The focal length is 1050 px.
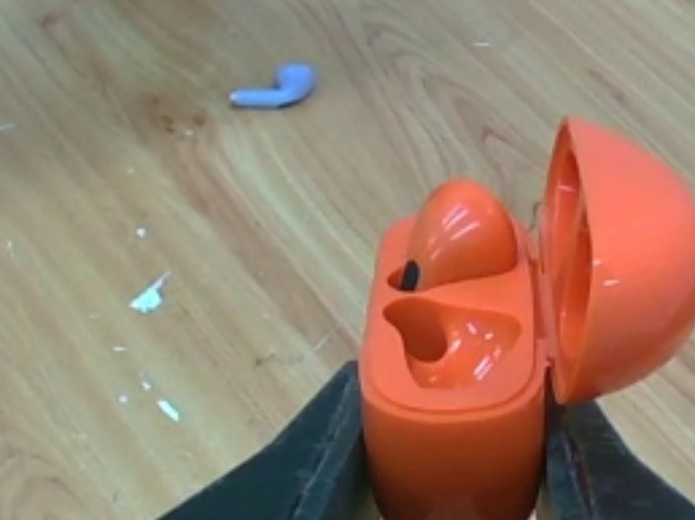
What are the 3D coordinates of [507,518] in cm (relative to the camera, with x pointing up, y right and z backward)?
(-2.9, 1.8, -11.5)

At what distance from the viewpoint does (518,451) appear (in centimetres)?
11.0

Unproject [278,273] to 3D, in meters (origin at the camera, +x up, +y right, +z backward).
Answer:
(-0.004, -0.021, -0.353)

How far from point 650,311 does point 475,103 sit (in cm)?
32.5

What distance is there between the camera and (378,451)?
0.11 m

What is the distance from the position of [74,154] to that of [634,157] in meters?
0.29

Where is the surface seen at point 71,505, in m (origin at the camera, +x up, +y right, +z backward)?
(-0.065, -0.072, -0.293)

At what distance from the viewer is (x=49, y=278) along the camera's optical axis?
34.3 cm

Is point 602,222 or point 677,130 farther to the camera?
point 677,130

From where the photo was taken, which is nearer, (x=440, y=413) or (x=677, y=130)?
(x=440, y=413)

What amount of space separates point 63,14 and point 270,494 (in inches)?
14.37

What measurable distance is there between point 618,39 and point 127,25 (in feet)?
0.69

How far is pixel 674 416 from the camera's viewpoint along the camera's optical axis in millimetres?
329

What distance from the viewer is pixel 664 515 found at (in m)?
0.09

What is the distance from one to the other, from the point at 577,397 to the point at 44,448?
8.87 inches

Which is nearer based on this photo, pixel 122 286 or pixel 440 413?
pixel 440 413

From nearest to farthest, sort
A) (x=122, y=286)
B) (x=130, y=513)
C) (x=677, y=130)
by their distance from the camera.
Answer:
(x=130, y=513), (x=122, y=286), (x=677, y=130)

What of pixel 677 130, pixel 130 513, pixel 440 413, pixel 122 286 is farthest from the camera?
pixel 677 130

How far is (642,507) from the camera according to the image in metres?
0.09

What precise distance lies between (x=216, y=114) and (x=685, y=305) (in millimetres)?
311

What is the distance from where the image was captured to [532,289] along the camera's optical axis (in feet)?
0.41

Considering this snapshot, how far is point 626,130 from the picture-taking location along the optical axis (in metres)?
0.42

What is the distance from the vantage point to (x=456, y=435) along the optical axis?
0.353 feet
